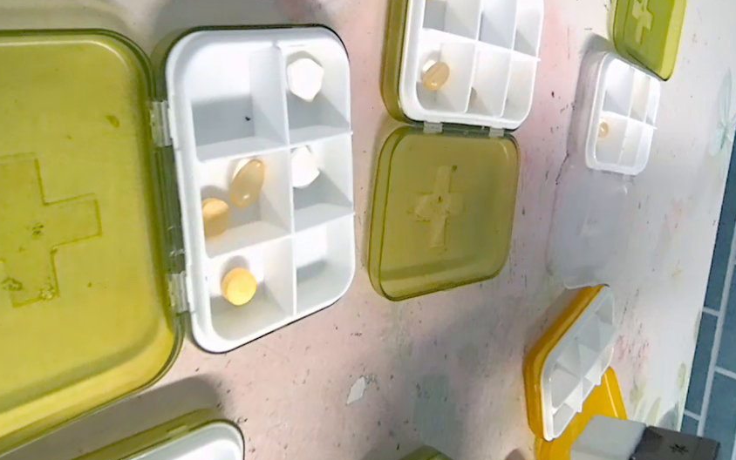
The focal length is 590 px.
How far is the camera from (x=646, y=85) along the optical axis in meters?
0.37

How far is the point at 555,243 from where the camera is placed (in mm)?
367

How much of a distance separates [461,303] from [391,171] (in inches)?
3.93

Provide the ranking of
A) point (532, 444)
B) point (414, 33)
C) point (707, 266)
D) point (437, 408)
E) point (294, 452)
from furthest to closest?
point (707, 266)
point (532, 444)
point (437, 408)
point (294, 452)
point (414, 33)

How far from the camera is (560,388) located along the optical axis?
373mm

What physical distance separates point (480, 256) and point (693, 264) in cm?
41.6

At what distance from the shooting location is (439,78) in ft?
0.77

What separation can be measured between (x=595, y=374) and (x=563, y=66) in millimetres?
201

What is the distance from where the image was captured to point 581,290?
0.41 metres

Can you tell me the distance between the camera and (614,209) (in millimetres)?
421

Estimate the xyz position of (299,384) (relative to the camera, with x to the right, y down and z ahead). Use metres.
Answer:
(-0.026, 0.056, 0.243)

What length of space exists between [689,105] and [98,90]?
0.49m

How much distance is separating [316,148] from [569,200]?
0.738 ft

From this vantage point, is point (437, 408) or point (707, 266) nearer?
point (437, 408)

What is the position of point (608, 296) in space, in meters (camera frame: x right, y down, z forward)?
(0.168, 0.042, 0.402)

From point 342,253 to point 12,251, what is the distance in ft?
0.34

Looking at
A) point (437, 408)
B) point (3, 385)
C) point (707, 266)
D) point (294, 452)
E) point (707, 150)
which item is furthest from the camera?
point (707, 266)

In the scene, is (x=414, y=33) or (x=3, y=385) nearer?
(x=3, y=385)

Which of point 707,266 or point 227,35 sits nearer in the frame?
point 227,35

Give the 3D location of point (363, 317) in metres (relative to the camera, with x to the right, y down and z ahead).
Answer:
(-0.001, 0.034, 0.258)

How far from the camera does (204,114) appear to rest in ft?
0.56

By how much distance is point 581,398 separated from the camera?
0.40 metres

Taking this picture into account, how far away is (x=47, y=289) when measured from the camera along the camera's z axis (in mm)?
166
